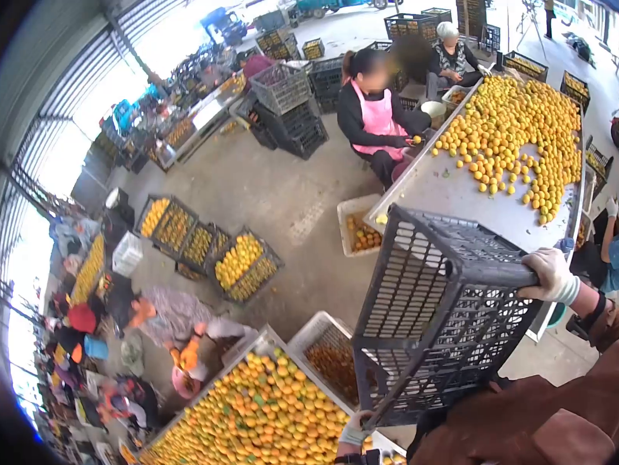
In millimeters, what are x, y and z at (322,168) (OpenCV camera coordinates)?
(107, -538, 1949)

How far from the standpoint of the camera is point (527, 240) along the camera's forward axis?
774 mm

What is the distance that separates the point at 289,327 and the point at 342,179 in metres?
1.145

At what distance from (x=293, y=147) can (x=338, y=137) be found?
434mm

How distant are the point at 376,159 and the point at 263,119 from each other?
1.359 m

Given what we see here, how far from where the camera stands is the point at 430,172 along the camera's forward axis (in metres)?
1.146

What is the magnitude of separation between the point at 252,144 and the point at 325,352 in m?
2.070

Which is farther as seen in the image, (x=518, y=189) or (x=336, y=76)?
(x=336, y=76)

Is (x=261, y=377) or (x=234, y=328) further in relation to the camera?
(x=234, y=328)

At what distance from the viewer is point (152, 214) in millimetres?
1389

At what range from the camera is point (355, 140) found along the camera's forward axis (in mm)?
1297

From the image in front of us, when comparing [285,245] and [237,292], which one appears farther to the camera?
[285,245]

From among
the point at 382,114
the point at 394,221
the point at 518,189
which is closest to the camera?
the point at 394,221

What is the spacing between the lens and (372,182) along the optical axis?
171.3 centimetres

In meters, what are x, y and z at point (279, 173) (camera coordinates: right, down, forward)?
(-0.276, -0.523, 2.074)

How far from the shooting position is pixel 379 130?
126.0 centimetres

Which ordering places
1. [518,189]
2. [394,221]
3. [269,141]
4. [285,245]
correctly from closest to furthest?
[394,221]
[518,189]
[285,245]
[269,141]

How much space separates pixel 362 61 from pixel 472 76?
131.0 centimetres

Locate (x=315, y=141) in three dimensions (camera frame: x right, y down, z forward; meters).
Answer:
(0.042, -0.798, 1.980)

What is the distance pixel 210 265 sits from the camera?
5.418ft

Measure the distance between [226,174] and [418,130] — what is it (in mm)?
1906

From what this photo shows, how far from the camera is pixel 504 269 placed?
259 millimetres

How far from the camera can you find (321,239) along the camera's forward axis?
5.312ft
